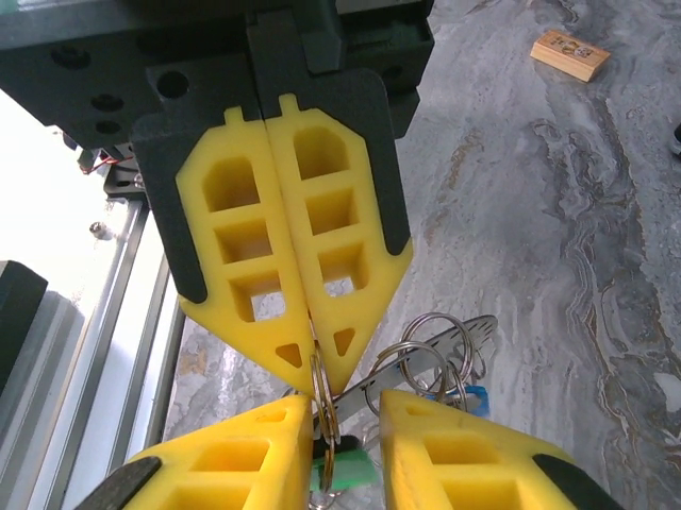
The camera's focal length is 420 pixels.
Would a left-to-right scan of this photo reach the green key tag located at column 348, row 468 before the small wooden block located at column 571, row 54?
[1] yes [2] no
1
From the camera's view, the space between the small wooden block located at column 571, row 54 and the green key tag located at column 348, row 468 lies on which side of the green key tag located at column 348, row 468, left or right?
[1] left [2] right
2
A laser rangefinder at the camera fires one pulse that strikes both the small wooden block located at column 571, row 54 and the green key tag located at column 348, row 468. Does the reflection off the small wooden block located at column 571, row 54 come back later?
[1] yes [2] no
1
